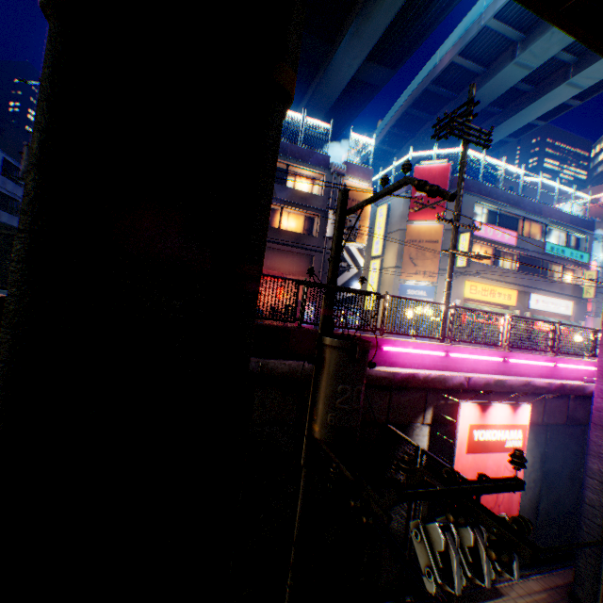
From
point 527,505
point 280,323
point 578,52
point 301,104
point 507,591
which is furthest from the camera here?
point 301,104

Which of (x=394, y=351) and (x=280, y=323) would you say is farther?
(x=280, y=323)

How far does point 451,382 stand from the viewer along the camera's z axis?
332 inches

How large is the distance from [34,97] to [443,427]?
99576mm

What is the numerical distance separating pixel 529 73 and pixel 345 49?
16288 millimetres

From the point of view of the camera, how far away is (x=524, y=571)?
381 inches

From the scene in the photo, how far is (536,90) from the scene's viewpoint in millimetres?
27625

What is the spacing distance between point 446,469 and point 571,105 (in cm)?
4160

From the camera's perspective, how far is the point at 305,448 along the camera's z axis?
5594 mm

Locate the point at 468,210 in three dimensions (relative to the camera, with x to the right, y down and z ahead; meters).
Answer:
(12.65, -6.87, 22.80)

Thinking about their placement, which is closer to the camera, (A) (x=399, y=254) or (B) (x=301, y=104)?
(A) (x=399, y=254)

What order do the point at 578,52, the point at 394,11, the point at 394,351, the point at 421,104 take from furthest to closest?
1. the point at 421,104
2. the point at 578,52
3. the point at 394,11
4. the point at 394,351

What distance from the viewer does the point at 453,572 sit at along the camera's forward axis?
7.43ft

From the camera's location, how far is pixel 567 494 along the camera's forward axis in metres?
10.5

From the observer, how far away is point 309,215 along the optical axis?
22234mm

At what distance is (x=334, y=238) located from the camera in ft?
19.2

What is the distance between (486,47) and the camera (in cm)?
2483

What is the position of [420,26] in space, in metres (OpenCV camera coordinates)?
(9.95, -22.93, 25.17)

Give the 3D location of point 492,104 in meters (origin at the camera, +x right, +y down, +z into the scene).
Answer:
(19.37, -20.04, 30.61)

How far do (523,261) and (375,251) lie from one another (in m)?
12.5

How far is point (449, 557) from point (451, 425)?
7366 mm

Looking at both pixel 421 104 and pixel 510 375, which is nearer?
pixel 510 375

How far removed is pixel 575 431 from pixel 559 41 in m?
27.4
